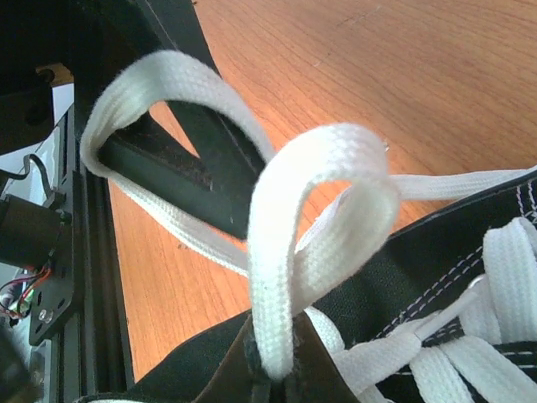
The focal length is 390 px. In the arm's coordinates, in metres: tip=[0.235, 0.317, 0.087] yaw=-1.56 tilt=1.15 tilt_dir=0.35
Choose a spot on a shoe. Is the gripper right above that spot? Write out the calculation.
Shoe: at (453, 323)
Going straight down, the gripper lands at: (402, 375)
Offset right in the image ≈ 0.034 m
Offset up in the image ≈ 0.004 m
Image right, in the arm's axes = (cos(yaw), sin(yaw)) = (cos(-1.56), sin(-1.56)) = (0.011, -1.000)
Image up, in the arm's axes = (-sin(yaw), cos(yaw)) = (1.000, 0.011)
Move = offset right × image right + offset up × image up = 0.034 × (0.011, -1.000) + 0.004 × (1.000, 0.011) = (0.004, -0.034) m
New position = tip + move = (0.235, 0.317) + (0.004, -0.034) = (0.239, 0.283) m
Length of the move = √(0.004² + (-0.034)²) = 0.034 m
Lined up (within 0.02 m)? 0.034 ≥ 0.02, so no
